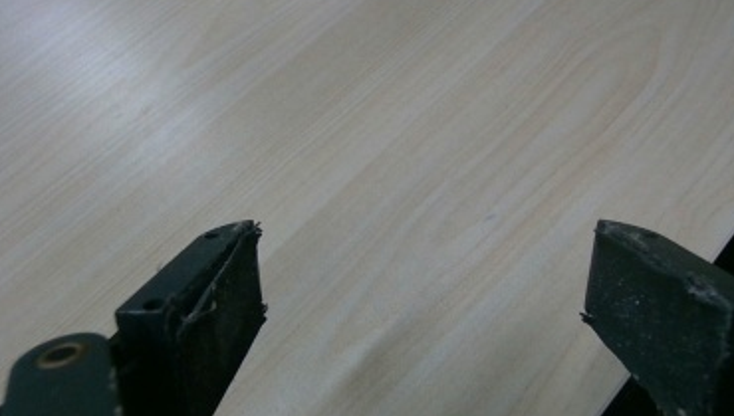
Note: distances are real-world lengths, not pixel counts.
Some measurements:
A straight line from point (282, 86) to point (272, 294) would be one hundred six millimetres long.
Comparing point (506, 349) and point (233, 82), the more distant object is point (233, 82).
Looking through the camera, point (282, 86) is about two hundred nine millimetres away.
From where the picture was taken, point (272, 294) is about one hundred fifty-two millimetres away.
The segment joining point (508, 76) and point (673, 177) has a length of seventy-four millimetres.
The straight-line distance between point (153, 115) and point (233, 82) is forty-four millimetres.
Of point (153, 115) and point (508, 76), the camera is farther from point (153, 115).
